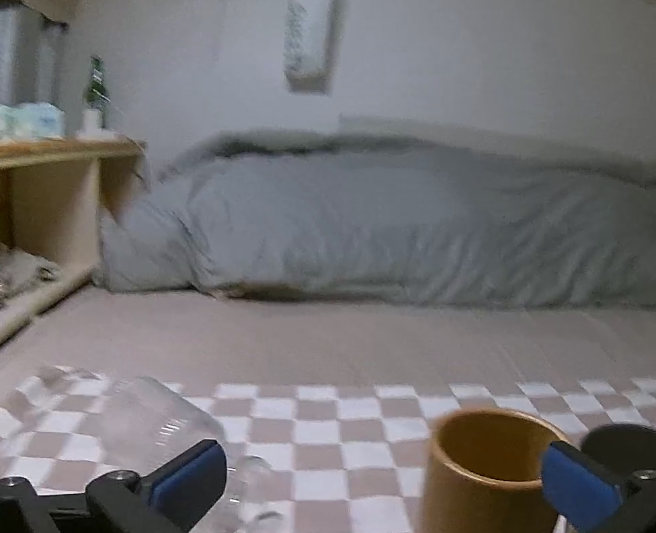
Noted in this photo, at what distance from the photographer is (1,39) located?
1.00 metres

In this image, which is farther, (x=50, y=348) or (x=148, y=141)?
(x=148, y=141)

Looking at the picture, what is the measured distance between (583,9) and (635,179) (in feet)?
1.98

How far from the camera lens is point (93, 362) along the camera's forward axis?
683 mm

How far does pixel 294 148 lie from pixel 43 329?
0.81 metres

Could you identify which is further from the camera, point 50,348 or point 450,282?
point 450,282

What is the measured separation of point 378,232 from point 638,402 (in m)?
0.71

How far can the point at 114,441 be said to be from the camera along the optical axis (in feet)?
1.07

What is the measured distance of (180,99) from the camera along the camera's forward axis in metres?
1.39

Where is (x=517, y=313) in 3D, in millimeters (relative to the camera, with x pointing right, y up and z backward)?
(417, -99, -1054)

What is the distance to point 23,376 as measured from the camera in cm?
58.4

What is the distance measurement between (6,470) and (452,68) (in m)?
1.46

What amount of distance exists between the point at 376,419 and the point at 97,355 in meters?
0.47

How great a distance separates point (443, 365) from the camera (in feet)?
2.55

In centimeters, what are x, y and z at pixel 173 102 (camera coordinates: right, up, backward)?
(-46.2, 49.2, -139.3)

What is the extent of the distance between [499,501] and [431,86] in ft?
4.63

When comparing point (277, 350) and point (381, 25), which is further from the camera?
point (381, 25)

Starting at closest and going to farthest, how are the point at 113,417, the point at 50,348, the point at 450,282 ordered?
the point at 113,417 < the point at 50,348 < the point at 450,282

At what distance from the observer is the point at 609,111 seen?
1.44 metres

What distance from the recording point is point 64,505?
84 millimetres

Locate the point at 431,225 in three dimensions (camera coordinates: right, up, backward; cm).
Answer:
(23.5, 9.6, -112.9)

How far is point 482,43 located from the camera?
138.9 centimetres

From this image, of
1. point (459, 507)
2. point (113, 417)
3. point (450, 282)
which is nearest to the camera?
point (459, 507)
